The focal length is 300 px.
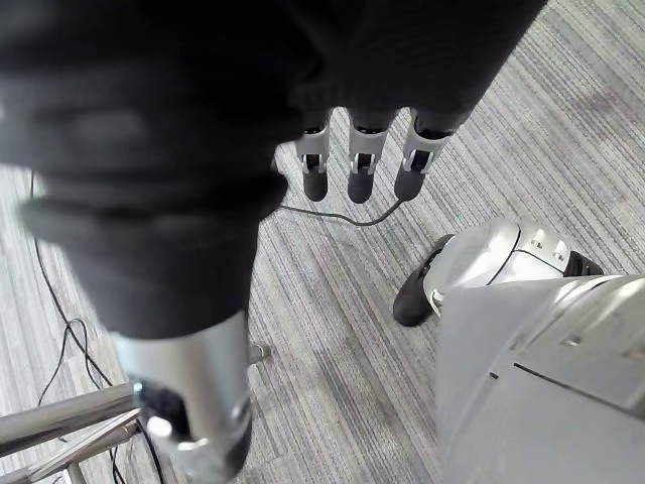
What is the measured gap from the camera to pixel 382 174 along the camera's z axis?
1.980 ft

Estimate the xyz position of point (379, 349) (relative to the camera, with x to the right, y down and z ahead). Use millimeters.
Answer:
(122, 178, 573)

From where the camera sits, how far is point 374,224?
59.8cm

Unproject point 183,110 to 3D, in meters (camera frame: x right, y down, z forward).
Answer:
(-0.019, -0.021, 0.046)

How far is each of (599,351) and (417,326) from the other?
0.445 meters

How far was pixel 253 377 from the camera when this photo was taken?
645 mm

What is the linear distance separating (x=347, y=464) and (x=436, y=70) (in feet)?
2.174

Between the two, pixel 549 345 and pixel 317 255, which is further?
pixel 317 255

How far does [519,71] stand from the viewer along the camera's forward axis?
0.547 m

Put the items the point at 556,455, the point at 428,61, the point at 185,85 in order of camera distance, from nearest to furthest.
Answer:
the point at 185,85 → the point at 428,61 → the point at 556,455

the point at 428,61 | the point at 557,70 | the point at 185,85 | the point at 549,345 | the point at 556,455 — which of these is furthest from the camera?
the point at 557,70

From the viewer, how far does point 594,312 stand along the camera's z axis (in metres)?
0.142

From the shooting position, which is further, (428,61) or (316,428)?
(316,428)

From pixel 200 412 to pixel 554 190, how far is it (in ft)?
2.069

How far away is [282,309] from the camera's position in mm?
639

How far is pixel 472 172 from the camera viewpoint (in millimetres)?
562

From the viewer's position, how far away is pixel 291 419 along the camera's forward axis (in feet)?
2.004

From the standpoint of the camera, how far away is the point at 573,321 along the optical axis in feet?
0.487

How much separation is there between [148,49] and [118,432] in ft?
2.845

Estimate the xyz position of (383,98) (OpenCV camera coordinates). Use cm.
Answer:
(1.7, -3.8, 7.6)

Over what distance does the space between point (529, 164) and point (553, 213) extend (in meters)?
0.092

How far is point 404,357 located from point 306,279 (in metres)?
0.235

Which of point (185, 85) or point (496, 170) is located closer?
point (185, 85)
